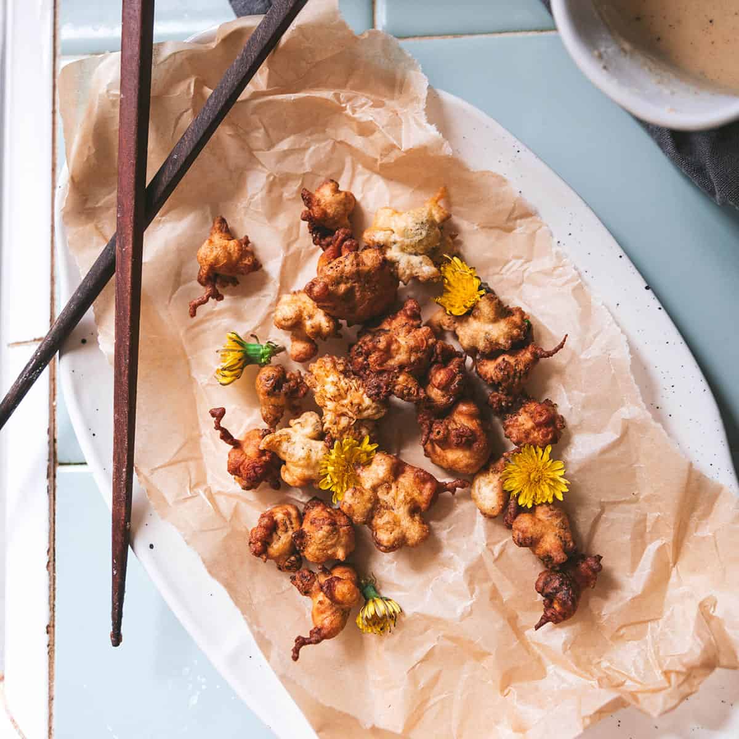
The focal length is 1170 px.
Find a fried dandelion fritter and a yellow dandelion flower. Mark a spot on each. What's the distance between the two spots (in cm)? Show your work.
Fried dandelion fritter: at (394, 500), depth ≈ 46.1 cm
Yellow dandelion flower: at (343, 465), depth ≈ 46.3 cm
Offset in the image plane ≈ 2.4 cm
Depth offset = 46.3 - 46.1 = 0.2 cm
Straight-line distance = √(offset in the image plane² + depth offset²) = √(2.4² + 0.2²) = 2.4 cm
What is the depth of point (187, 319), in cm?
48.1
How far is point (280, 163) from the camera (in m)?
0.477
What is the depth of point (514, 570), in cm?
46.7
